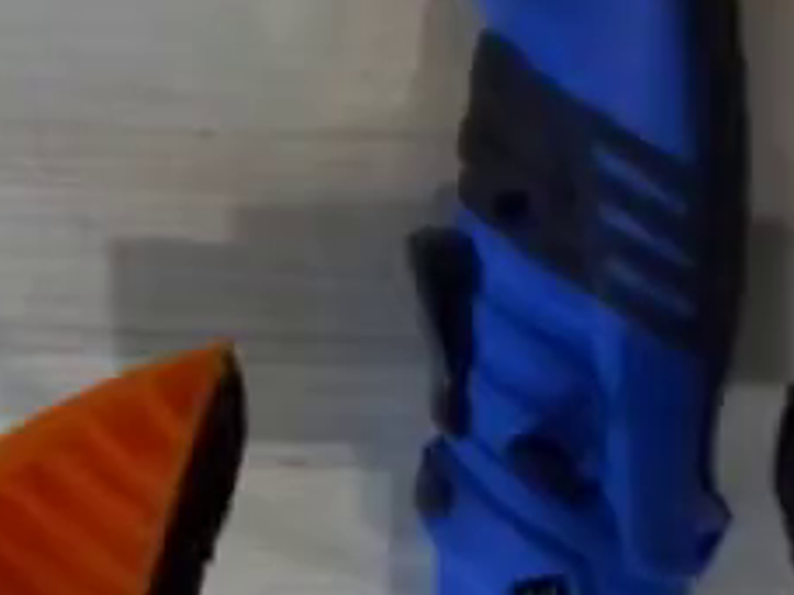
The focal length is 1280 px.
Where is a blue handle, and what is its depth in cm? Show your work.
Location: (571, 467)
Edges: (435, 409), (718, 409)
Span in the image = 718 − 435 = 283 px
Real span ≈ 4.7 cm
Distance = focal length × real span ÷ span in the image = 1280 × 4.7 ÷ 283 = 21.3 cm
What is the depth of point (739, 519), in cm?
25.9
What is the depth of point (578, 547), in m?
0.212
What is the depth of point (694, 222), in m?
0.197
